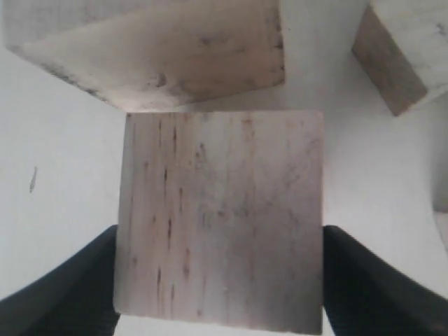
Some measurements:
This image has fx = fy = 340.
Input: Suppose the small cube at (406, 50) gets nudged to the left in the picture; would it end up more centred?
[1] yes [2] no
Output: [1]
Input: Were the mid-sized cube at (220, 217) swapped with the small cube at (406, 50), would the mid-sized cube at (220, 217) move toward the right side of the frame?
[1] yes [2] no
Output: [1]
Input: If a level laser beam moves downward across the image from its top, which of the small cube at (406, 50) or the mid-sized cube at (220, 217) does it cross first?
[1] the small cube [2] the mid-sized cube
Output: [1]
